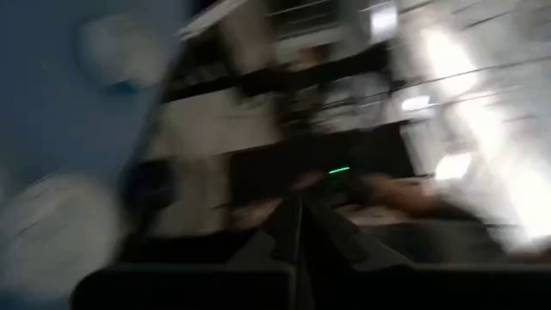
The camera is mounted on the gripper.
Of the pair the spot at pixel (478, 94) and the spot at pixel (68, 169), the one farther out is the spot at pixel (478, 94).
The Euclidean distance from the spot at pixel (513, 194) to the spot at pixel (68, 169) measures 3.45 m.
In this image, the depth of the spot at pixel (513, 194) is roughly 2.65 m.
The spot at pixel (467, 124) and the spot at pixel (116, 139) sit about 3.39 m from each other.
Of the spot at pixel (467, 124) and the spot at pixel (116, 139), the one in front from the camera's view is the spot at pixel (116, 139).
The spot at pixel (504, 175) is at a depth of 2.70 m.
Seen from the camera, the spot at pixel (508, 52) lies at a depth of 2.72 m.
